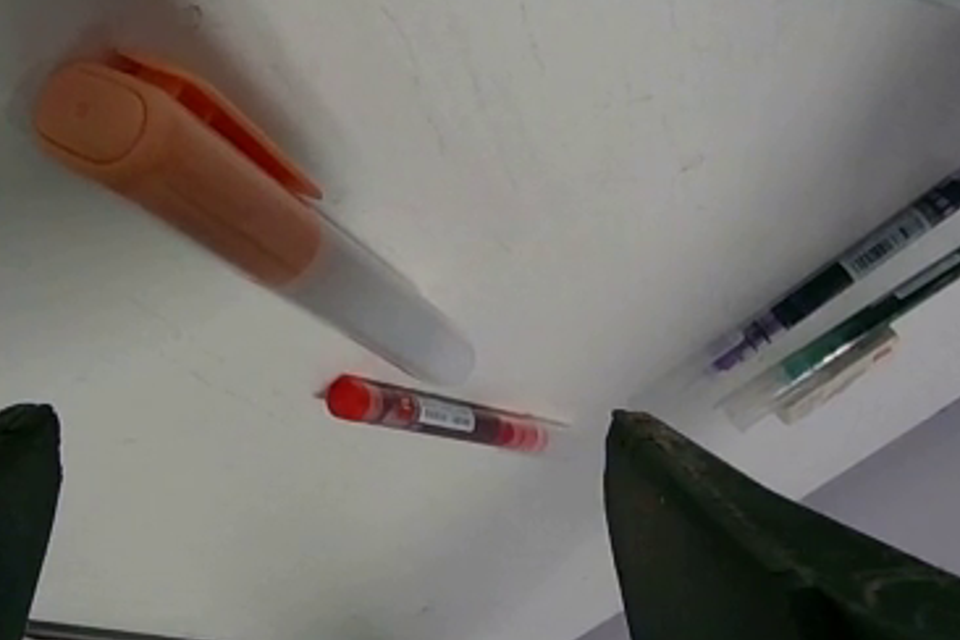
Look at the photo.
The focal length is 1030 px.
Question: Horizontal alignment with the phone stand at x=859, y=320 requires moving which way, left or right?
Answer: The camera can't see the phone stand from here.

Question: Point to an orange marker.
Answer: x=213, y=200

